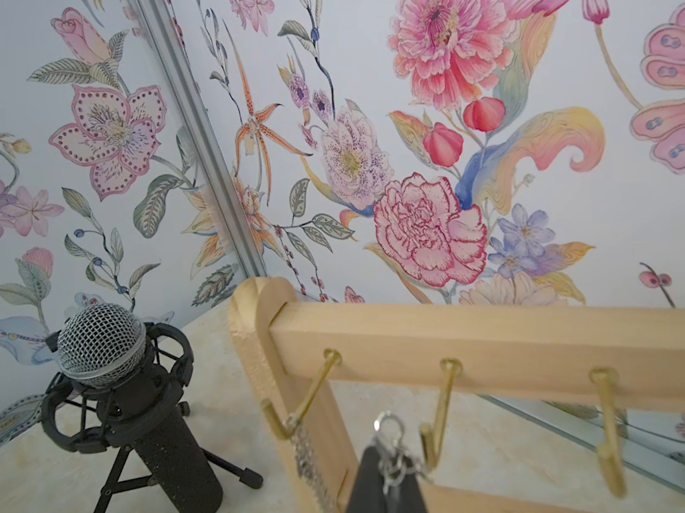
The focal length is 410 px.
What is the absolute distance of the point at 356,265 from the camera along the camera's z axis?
564 mm

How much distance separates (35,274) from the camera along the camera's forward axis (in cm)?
62.6

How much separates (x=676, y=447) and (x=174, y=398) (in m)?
0.408

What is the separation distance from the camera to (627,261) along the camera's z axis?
0.284m

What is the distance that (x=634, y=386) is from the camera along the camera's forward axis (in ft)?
0.321

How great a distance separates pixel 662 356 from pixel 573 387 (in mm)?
22

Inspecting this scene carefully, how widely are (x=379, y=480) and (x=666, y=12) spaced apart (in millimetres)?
276

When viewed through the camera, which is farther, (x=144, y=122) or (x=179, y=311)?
(x=179, y=311)

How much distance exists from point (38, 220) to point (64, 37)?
0.237 m

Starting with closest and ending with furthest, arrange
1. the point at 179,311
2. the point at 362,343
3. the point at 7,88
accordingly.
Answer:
the point at 362,343
the point at 7,88
the point at 179,311

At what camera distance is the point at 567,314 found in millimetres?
109

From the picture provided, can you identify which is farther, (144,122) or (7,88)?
(144,122)

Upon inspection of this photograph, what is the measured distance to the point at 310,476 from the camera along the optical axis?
159 millimetres

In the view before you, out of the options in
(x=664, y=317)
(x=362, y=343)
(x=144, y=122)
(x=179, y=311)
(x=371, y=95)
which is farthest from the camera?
(x=179, y=311)

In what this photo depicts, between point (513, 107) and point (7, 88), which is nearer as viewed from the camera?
point (513, 107)

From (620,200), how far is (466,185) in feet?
0.416

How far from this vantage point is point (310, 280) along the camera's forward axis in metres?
0.691

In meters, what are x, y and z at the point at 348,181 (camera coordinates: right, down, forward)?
(0.010, -0.085, 0.494)

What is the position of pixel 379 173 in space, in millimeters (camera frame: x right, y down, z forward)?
(42, -86, 444)

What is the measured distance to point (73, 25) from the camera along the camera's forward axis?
0.591 meters

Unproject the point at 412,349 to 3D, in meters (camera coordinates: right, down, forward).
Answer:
(0.022, 0.026, 0.122)

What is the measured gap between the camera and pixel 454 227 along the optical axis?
39.7cm

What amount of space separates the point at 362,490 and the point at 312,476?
0.087 meters
